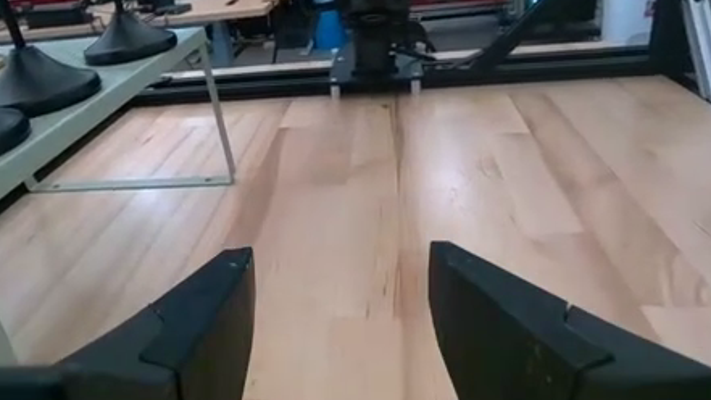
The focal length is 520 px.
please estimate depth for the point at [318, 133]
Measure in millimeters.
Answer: about 593 millimeters
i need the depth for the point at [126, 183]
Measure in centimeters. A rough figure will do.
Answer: about 51 centimeters
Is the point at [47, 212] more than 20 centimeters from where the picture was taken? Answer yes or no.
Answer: yes
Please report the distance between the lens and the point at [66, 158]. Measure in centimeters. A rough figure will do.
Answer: about 58 centimeters
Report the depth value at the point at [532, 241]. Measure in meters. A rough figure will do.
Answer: about 0.39 meters
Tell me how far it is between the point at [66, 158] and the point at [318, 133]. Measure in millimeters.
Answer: about 300 millimeters
